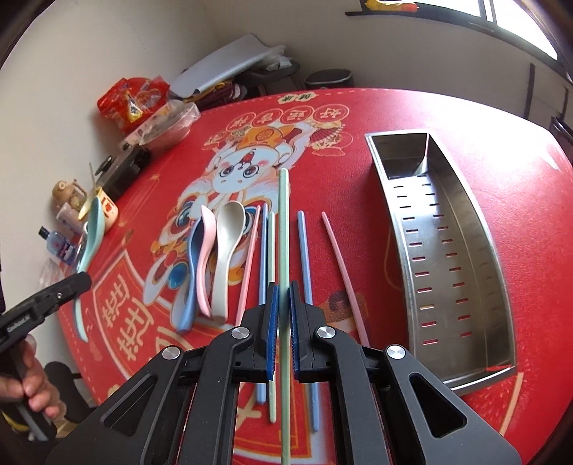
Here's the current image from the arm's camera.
Tell me the distance from the camera to point (326,333). (Unit: inches) Tell me briefly. 3.0in from the camera.
Need to know if point (384,240) is further from the camera than point (132,382). yes
So how far is point (125,345) from point (167,155) in inches? Tell me briefly. They're about 19.1in apart.
How far back from the lens is point (122,111) in inches? Tell me briefly. About 20.7in from the camera.
Does point (167,155) sit beyond the 8.2in mark from the camera? yes
Which has the lower depth value, point (296,310) or point (125,345)? Tell me briefly. Point (296,310) is the nearer one.
Any idea how far point (384,240) is from point (326,333) in inches? Tell me briefly. I get 6.2in.
